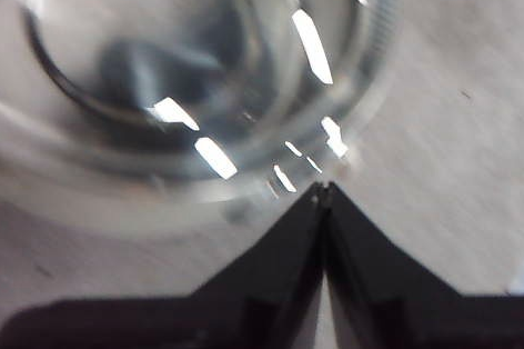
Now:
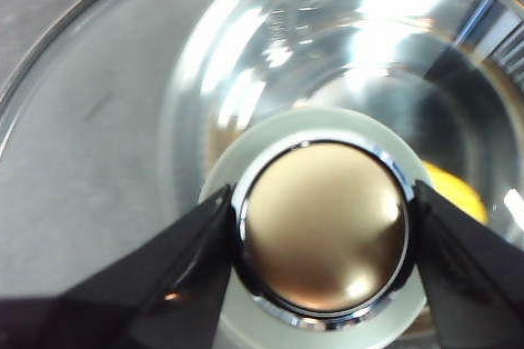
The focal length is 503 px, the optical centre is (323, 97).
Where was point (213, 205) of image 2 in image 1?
on the gripper
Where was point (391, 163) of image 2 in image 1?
moved
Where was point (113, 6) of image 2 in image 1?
out of view
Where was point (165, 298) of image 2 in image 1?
on the gripper
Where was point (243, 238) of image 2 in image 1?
moved
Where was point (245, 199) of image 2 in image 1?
moved
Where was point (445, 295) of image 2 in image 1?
on the gripper
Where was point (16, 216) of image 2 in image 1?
out of view
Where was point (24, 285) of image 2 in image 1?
out of view
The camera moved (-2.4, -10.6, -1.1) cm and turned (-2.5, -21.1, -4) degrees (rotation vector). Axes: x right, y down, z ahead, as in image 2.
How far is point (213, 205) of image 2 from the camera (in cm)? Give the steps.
In image 1: it moves with the camera, so can't triangulate
Depth by eye: about 11.4 cm
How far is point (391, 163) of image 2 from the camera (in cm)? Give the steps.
In image 1: it moved, so can't triangulate
Depth by eye: about 11.6 cm
